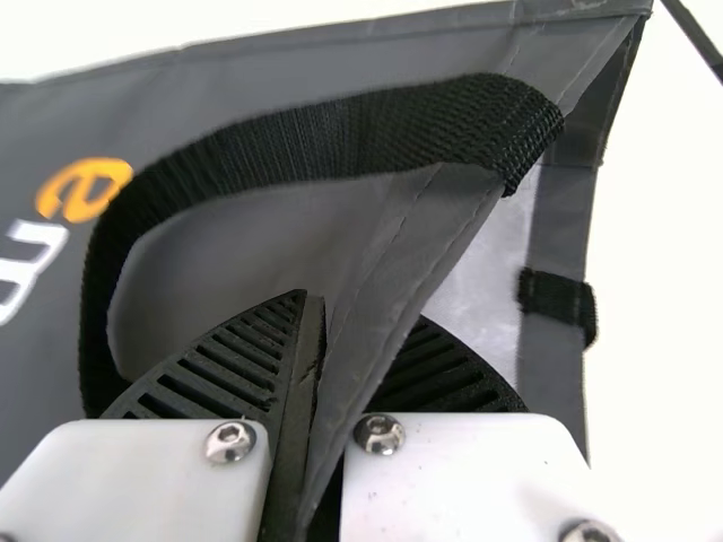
Is distance camera to the point at <665, 328> smaller than 150 mm?
1: No 2: Yes
=> 1
Is distance camera to the point at <678, 86> smaller than 200 mm?
1: Yes 2: No
=> 2
Is distance camera to the point at <672, 176> smaller than 200 mm?
1: No 2: Yes
=> 1
Is distance camera to the point at <708, 149> smaller than 290 mm?
1: Yes 2: No
=> 2
Is distance camera to the point at <625, 113> smaller than 700 mm?
1: No 2: Yes
=> 2
Is distance camera to the point at <700, 67> smaller than 300 mm?
1: No 2: Yes
=> 1
Quick one: depth of the point at <700, 475>?
1: 445 mm 2: 308 mm 3: 642 mm
=> 2
